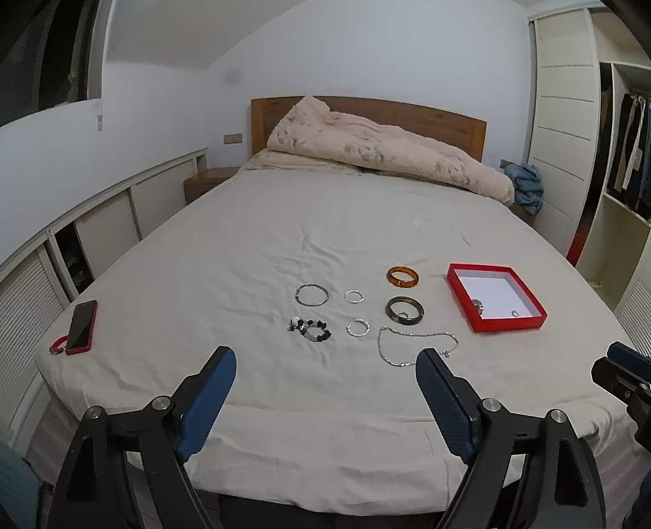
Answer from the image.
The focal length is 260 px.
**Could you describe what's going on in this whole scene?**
A bedroom is seen through a wide-angle view, with a large bed covered in a pale sheet and a rumpled floral bedding item near the wooden headboard. Bracelets, a chain and an open red-rimmed box are laid out on the bed, with a phone near the left edge. Dark gripper arms with blue pads reach in from the bottom, and an open wardrobe with hanging clothes stands on the right.

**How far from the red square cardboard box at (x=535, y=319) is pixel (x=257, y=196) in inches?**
43.1 inches

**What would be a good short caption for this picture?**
Jewellery laid out on a bed before robot grippers

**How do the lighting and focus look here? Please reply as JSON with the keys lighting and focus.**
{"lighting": "soft and even", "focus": "mostly sharp"}

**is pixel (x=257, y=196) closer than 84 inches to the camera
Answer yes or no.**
Yes

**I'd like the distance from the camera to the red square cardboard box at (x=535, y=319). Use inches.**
16.9 inches

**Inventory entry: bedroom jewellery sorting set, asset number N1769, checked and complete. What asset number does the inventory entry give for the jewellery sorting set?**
The asset number given is N1769.

